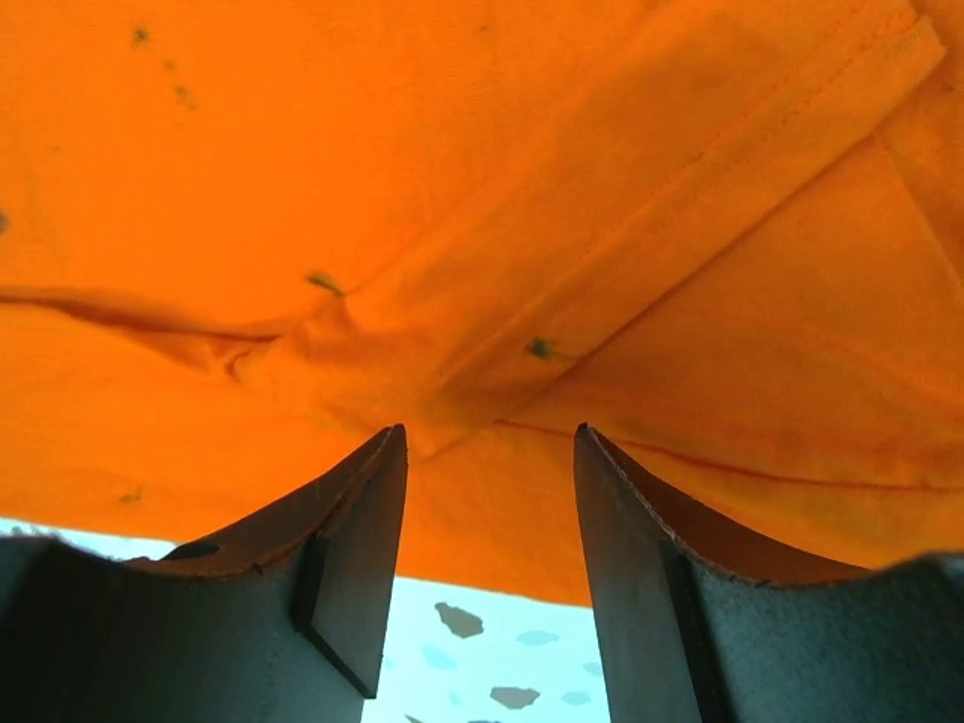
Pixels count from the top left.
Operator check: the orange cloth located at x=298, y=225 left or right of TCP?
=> left
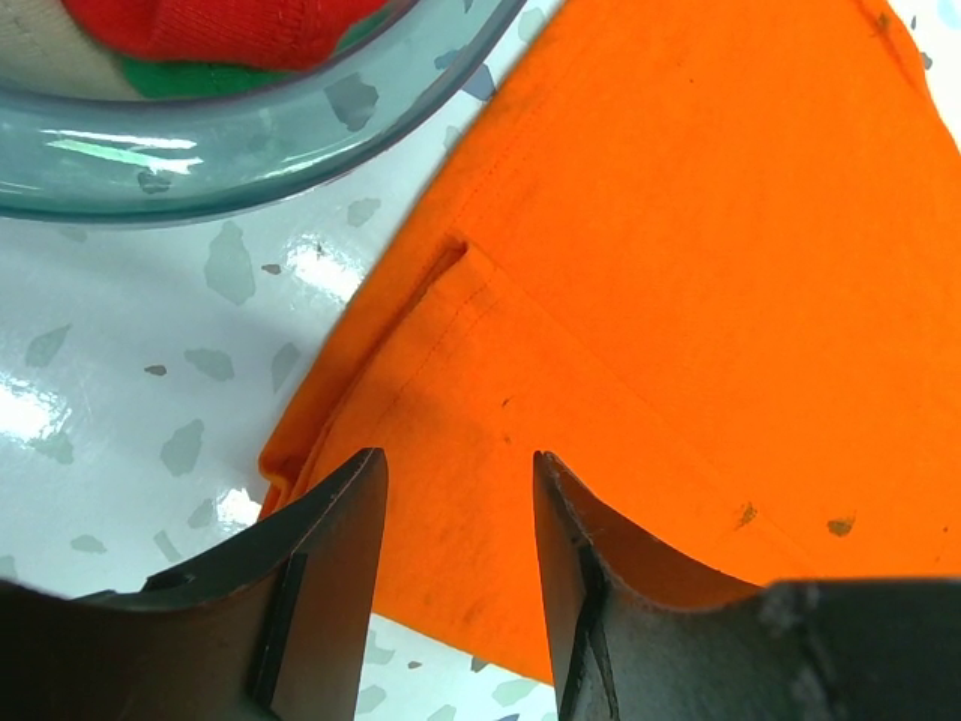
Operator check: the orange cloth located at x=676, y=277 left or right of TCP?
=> right
